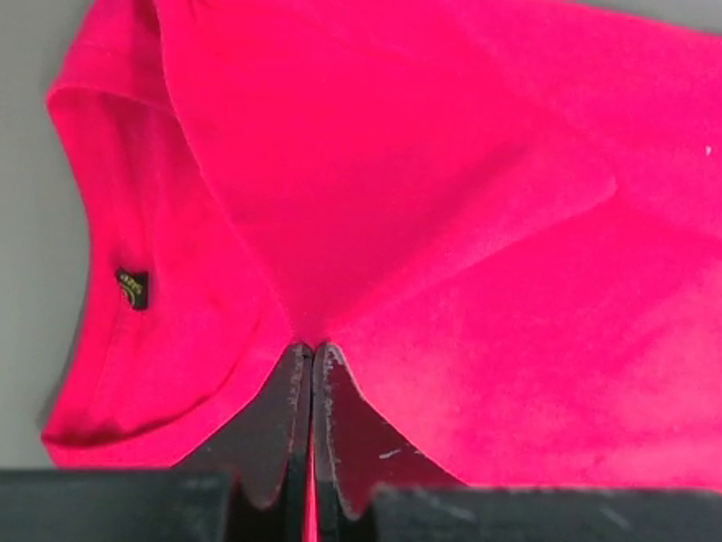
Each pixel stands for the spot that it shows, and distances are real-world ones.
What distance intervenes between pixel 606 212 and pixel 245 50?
18.2cm

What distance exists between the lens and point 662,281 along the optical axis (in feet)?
1.08

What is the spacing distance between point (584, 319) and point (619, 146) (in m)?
0.08

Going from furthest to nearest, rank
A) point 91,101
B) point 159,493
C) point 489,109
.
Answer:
point 489,109 > point 91,101 > point 159,493

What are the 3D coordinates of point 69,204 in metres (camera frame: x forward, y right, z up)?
(0.258, -0.121, 0.028)

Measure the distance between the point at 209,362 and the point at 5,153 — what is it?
12.2 cm

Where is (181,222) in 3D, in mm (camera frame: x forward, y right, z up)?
(265, -76, 20)

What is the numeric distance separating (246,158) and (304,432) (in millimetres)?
176

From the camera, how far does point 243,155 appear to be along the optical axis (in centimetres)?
25.0

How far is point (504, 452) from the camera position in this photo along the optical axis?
33.3 cm

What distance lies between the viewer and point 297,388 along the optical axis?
112 mm

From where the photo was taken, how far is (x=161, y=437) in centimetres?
28.5

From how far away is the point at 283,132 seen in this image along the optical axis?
0.845ft

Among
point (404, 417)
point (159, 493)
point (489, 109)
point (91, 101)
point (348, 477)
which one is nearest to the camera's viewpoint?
point (159, 493)

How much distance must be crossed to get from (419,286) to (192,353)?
10.4cm

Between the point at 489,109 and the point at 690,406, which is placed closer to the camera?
the point at 489,109

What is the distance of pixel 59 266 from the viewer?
0.26m

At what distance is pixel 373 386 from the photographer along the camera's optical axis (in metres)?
0.31

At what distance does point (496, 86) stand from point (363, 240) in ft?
0.29

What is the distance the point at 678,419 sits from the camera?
0.35m

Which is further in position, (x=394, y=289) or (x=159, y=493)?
(x=394, y=289)

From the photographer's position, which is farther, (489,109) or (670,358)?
(670,358)

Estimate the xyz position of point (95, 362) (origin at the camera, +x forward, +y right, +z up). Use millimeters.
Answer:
(272, -116, -40)
